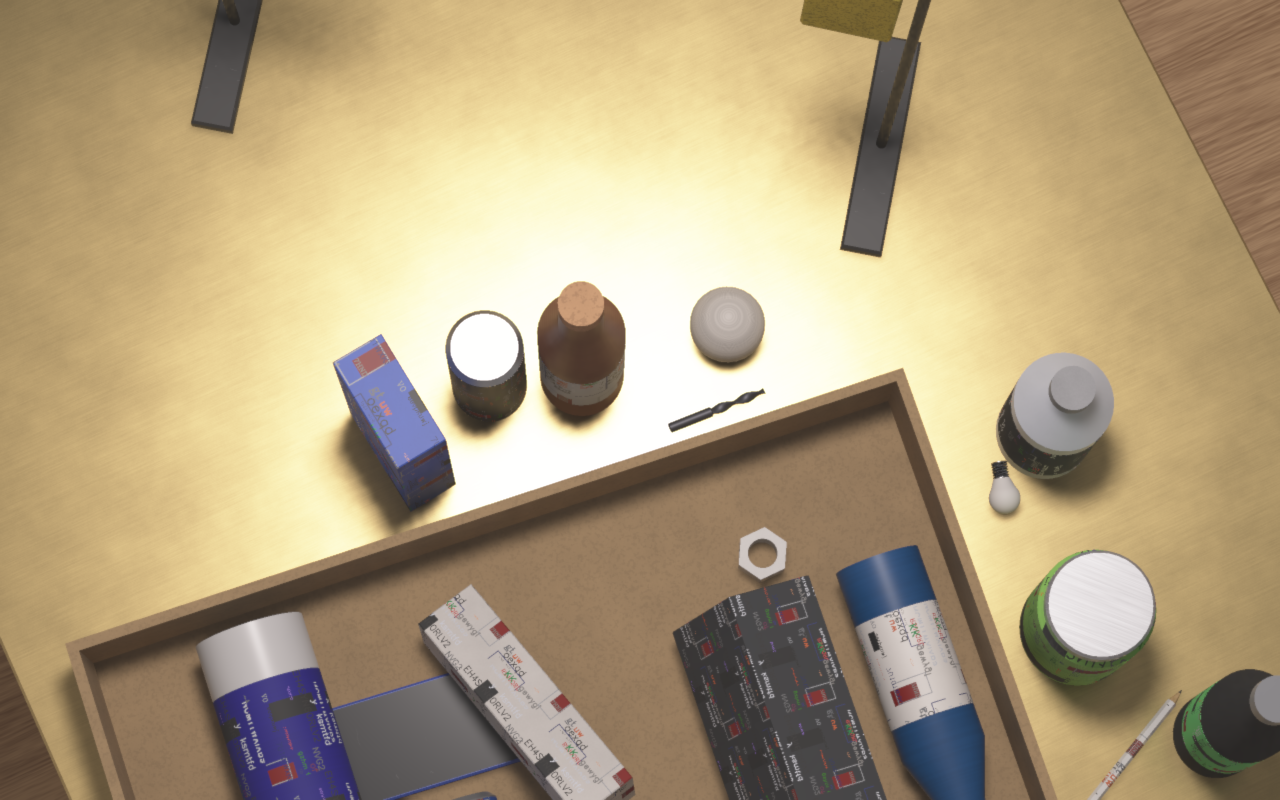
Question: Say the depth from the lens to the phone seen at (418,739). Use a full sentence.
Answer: The phone seen at (418,739) sits 248 centimetres from the camera.

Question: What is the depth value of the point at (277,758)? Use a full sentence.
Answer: The camera sees the point at (277,758) at a depth of 240 centimetres.

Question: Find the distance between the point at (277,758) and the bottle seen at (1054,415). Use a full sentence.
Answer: The distance from the point at (277,758) to the bottle seen at (1054,415) is 57 centimetres.

